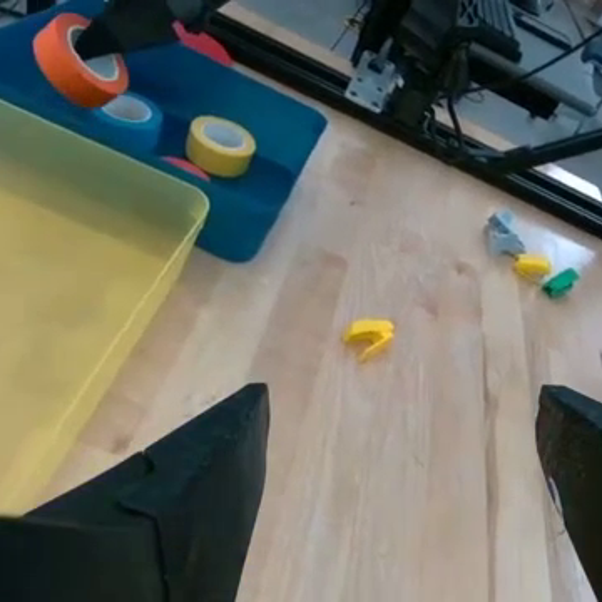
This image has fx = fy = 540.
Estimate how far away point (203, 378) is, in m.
0.36
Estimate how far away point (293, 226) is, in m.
0.50
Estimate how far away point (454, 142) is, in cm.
72.4
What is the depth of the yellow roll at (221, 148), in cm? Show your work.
True size ≈ 5.9 cm
Edge pixels: (187, 137), (251, 158)
Size in pixels = √((251 - 187)² + (158 - 137)²) = 67 px
Distance = focal length · true size / size in pixels = 540 · 5.9 / 67 = 47.6 cm
